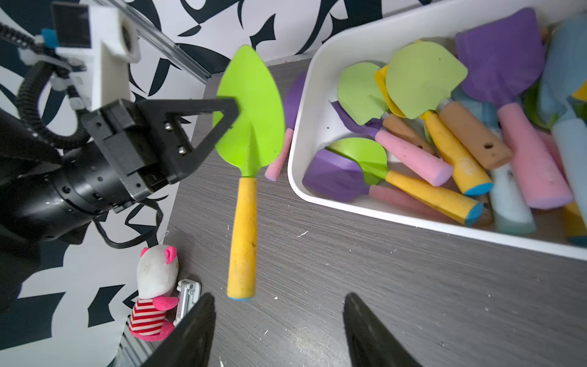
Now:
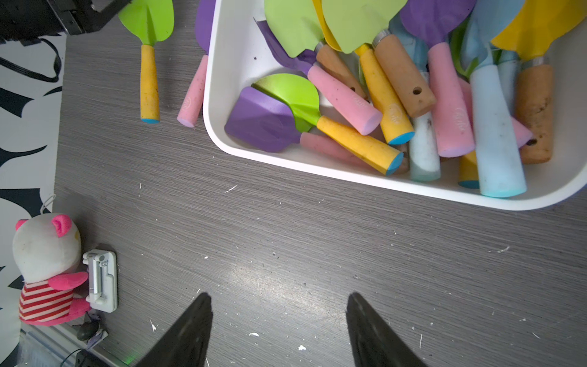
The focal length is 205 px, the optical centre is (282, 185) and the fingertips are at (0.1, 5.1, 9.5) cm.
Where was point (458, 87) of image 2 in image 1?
[538, 140]
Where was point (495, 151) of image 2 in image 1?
out of view
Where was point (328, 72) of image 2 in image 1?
[394, 134]
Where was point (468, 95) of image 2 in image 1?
[553, 147]
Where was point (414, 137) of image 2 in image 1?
[494, 188]
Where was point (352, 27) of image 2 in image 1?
[415, 98]
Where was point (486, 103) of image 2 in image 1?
[577, 153]
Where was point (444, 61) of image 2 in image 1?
[517, 118]
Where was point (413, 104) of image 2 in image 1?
[486, 157]
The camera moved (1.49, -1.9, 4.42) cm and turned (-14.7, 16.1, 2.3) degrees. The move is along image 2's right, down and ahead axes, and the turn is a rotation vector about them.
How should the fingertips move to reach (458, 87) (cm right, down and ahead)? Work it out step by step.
Match in image 1: (538, 140)
Lens distortion: small, but non-square pixels can throw off triangulation
Depth: about 18.7 cm
Right of the camera: about 16.1 cm
Down from the camera: about -8.3 cm
From the fingertips = (right, down, depth) - fingertips = (16.1, -8.3, 18.7) - (0.1, 5.1, 9.5) = (16.0, -13.4, 9.2) cm
If I closed now, would that point be between the fingertips? no
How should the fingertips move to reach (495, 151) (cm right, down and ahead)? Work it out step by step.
Match in image 1: out of view, so can't triangulate
Depth: about 16.4 cm
Right of the camera = (x - centre x) * depth / focal length = (495 - 282) * 16.4 / 205 = 17.0 cm
Down from the camera = (y - centre y) * depth / focal length = (151 - 185) * 16.4 / 205 = -2.7 cm
From the fingertips = (right, down, depth) - fingertips = (17.0, -2.7, 16.4) - (0.1, 5.1, 9.5) = (16.9, -7.8, 6.9) cm
If I closed now, would that point be between the fingertips? no
